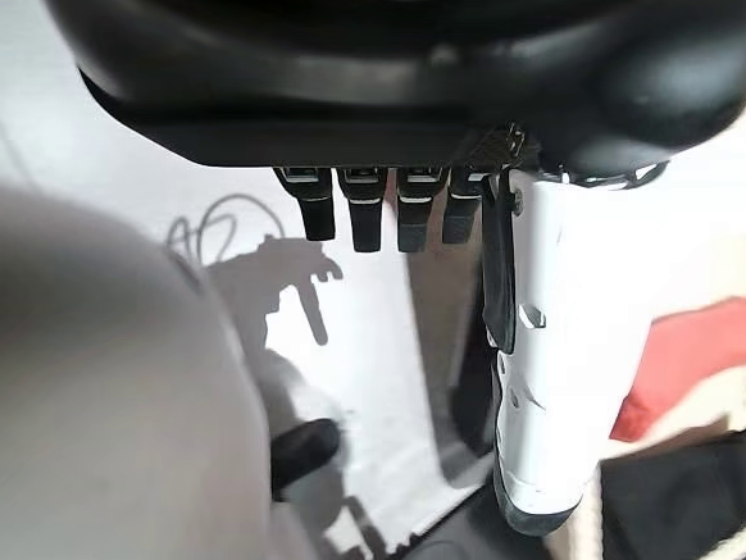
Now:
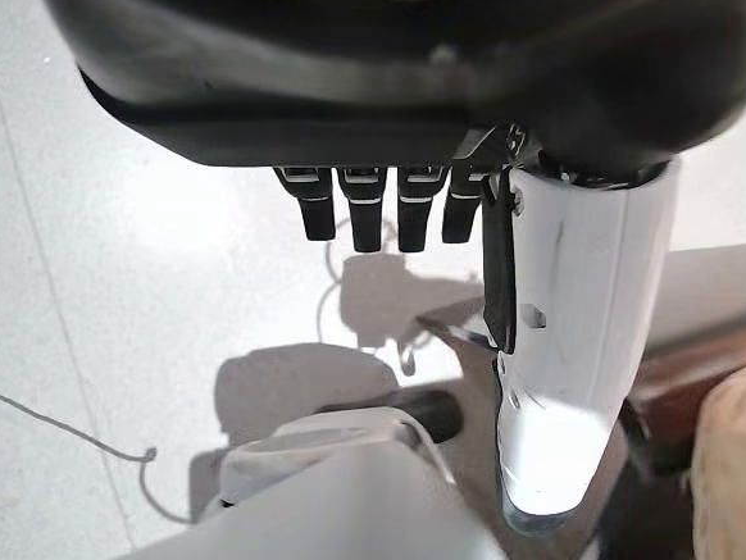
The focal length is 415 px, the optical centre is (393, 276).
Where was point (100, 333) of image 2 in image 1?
[93, 192]
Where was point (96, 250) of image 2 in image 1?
[75, 112]
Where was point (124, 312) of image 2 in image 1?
[115, 172]
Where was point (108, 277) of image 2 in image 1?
[92, 139]
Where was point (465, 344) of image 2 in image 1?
hidden
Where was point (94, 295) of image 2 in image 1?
[80, 156]
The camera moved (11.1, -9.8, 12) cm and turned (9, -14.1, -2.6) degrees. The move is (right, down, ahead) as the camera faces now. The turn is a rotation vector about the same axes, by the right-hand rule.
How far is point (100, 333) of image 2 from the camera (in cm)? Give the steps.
In image 1: (93, 192)
Lens distortion: small
Without the rotation = (93, 192) rotated by (-9, 14.1, 2.6) degrees = (233, 255)
Disparity in x = 233 - 100 = 133 px
Pixels from centre = 233 - 393 = -160 px
Depth = (focal length · move right - pixels from centre · move ahead) / disparity = (415 · 11.1 - (-160) · 12) / 133 = (4606.5 - (-1920)) / 133 = 6526.5 / 133 = 49.1 cm
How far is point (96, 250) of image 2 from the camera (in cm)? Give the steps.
In image 1: (75, 112)
Lens distortion: small
Without the rotation = (75, 112) rotated by (-9, 14.1, 2.6) degrees = (228, 190)
Disparity in x = 228 - 96 = 132 px
Pixels from centre = 228 - 393 = -165 px
Depth = (focal length · move right - pixels from centre · move ahead) / disparity = (415 · 11.1 - (-165) · 12) / 132 = (4606.5 - (-1980)) / 132 = 6586.5 / 132 = 49.9 cm
